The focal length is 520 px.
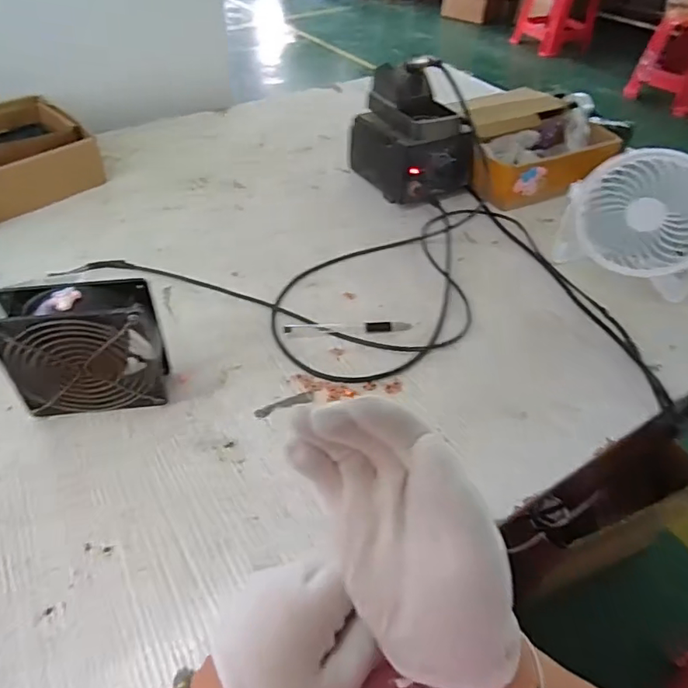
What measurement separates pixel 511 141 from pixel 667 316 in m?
0.311

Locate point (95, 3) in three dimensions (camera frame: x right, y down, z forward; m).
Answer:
(-0.526, -0.719, 0.988)

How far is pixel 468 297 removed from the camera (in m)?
0.578

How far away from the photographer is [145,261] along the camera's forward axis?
1.965 ft

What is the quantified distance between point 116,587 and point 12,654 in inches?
2.67

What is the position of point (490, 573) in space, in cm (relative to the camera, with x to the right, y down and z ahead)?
(6.5, 10.2, 25.9)

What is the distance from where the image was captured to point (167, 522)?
1.332 ft

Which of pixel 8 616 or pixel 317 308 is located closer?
pixel 8 616

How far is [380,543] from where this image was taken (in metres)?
0.289

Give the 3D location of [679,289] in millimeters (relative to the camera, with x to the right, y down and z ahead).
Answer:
(355, -63, 583)

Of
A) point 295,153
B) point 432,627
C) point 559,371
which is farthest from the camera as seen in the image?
point 295,153

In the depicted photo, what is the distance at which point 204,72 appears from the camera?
1.165 meters

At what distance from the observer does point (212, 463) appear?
441 millimetres

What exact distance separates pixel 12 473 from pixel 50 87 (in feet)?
3.096

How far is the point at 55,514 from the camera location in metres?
0.402

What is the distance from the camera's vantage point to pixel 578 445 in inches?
18.49

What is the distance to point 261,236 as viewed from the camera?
643 millimetres

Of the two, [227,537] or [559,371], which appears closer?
[227,537]

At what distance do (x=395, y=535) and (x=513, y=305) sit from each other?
0.356m

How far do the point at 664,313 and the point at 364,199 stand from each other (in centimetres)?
37.3

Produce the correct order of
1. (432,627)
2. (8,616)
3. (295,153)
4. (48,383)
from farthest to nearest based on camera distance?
(295,153), (48,383), (8,616), (432,627)

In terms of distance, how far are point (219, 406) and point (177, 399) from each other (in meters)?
0.039

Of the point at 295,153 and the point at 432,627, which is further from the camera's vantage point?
the point at 295,153
